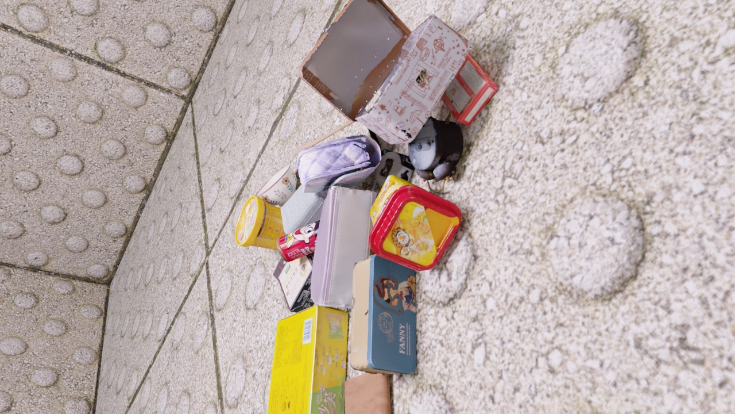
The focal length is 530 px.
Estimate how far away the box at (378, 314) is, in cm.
78.3
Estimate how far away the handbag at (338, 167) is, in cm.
93.8
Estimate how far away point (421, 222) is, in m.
0.736
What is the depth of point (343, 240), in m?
0.864
